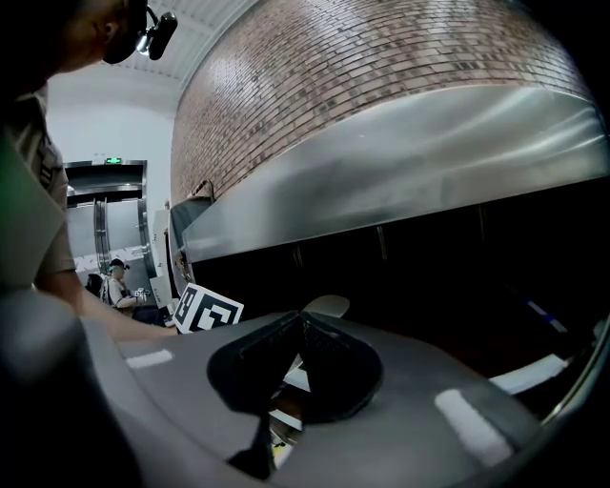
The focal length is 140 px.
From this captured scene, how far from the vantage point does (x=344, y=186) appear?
0.087 m

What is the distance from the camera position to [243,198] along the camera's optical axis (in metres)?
0.143

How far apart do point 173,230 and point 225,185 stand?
1.887 feet

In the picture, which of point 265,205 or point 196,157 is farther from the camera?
point 196,157

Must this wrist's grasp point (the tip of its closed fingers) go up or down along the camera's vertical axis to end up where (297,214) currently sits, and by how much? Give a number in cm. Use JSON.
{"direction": "up", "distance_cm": 7.4}

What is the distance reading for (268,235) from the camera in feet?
0.428

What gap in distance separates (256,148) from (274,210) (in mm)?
924

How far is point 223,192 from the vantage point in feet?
3.498

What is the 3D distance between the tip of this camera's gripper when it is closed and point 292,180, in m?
0.101

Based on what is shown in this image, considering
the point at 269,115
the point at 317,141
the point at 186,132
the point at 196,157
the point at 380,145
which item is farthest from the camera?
the point at 186,132

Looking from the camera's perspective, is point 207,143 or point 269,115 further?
point 207,143

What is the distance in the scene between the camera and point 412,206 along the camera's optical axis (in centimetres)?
6.7

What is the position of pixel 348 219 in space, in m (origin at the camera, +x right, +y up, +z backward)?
(0.029, 0.014, -0.090)

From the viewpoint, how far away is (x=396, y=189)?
71 millimetres

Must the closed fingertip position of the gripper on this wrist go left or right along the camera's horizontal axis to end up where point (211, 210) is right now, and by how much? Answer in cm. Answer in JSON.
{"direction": "left", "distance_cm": 12.8}

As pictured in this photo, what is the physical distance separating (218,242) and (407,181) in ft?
0.707

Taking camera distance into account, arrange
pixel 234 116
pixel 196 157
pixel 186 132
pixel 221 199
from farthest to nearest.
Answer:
1. pixel 186 132
2. pixel 196 157
3. pixel 234 116
4. pixel 221 199

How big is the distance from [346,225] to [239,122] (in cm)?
129.1

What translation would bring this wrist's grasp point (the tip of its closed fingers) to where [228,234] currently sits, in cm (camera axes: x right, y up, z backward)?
(-8.7, 6.1, -6.2)

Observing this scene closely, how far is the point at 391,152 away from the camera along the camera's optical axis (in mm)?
68

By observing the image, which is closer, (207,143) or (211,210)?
(211,210)

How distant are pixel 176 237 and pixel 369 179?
35.80 inches

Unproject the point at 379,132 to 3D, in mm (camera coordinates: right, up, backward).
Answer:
(46, 66, -68)

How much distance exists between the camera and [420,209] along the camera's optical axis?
6.5 cm

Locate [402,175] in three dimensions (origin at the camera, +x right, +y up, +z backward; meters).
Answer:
(0.056, 0.037, -0.067)

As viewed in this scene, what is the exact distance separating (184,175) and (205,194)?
1535mm

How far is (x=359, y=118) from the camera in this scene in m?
0.073
